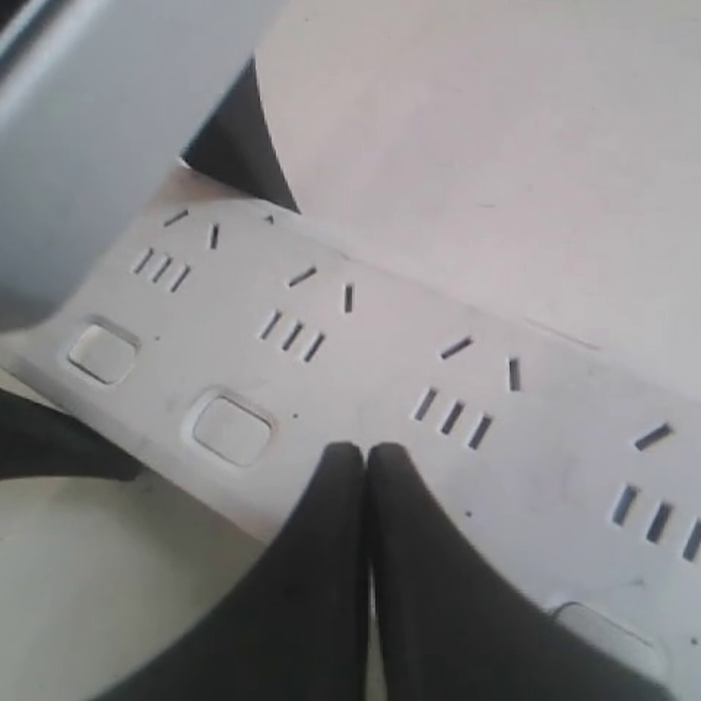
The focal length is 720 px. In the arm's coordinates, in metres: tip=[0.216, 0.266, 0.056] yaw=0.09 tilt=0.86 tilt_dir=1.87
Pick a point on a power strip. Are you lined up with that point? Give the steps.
Power strip: pixel (227, 346)
Going straight down, the gripper lands at: (391, 554)
Offset right in the picture ≈ -0.030 m
Offset up in the picture ≈ 0.038 m
Picture right, in the arm's axes = (cos(yaw), sin(yaw)) = (cos(0.09), sin(0.09)) = (0.996, 0.090)
Picture up, in the arm's axes = (-sin(yaw), cos(yaw)) = (-0.090, 0.996)
Move = offset right · picture right + offset up · picture up = -0.030 · (0.996, 0.090) + 0.038 · (-0.090, 0.996) = (-0.033, 0.035) m
New position = tip + move = (0.216, 0.266) + (-0.033, 0.035) = (0.183, 0.301) m
Length of the move = √((-0.033)² + 0.035²) = 0.048 m
Lined up (within 0.02 m)? 0.048 ≥ 0.02, so no
